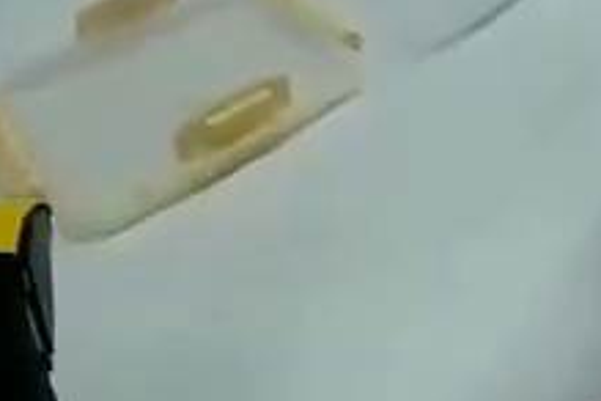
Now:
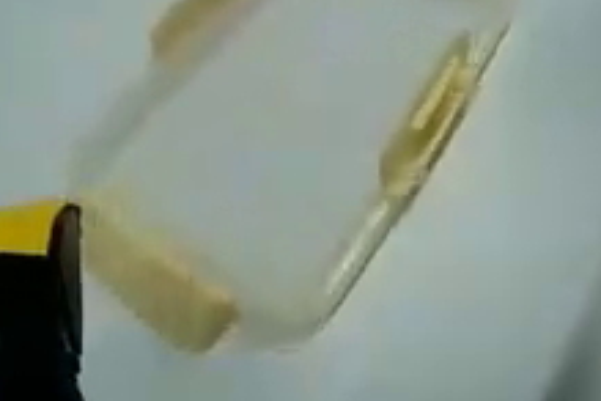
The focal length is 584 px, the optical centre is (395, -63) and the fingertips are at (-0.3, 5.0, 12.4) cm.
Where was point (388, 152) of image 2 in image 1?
[182, 134]
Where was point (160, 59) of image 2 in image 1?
[79, 40]
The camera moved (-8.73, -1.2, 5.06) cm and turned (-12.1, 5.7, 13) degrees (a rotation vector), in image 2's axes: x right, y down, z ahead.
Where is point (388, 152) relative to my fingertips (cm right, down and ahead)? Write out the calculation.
Match in image 1: (182, 134)
Lens distortion: too large to triangulate
Depth: about 16.3 cm
Right of the camera: about -0.2 cm
Down from the camera: about 6.3 cm
From the fingertips = (right, down, depth) - fingertips = (-0.2, 6.3, 16.3) - (-0.3, 5.0, 12.4) = (0.1, 1.3, 3.9) cm
Between the fingers? no
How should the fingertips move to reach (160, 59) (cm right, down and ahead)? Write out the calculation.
Match in image 1: (79, 40)
Lens distortion: too large to triangulate
Depth: about 19.9 cm
Right of the camera: about -8.6 cm
Down from the camera: about 4.5 cm
From the fingertips = (right, down, depth) - fingertips = (-8.6, 4.5, 19.9) - (-0.3, 5.0, 12.4) = (-8.3, -0.5, 7.5) cm
Between the fingers? no
